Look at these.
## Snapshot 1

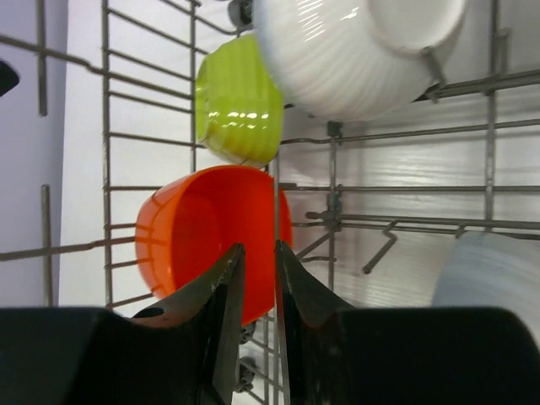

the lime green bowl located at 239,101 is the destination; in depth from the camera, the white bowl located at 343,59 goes farther
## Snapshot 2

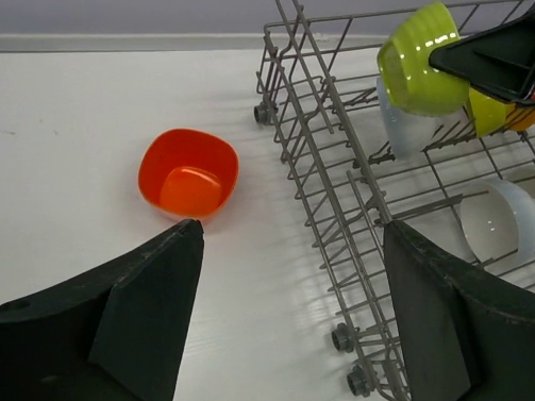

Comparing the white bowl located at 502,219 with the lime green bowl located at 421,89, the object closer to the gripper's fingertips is the lime green bowl.
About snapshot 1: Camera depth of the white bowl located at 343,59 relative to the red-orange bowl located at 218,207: closer.
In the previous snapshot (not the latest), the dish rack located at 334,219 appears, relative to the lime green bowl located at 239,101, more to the right.
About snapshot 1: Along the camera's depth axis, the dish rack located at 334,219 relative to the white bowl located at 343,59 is farther.
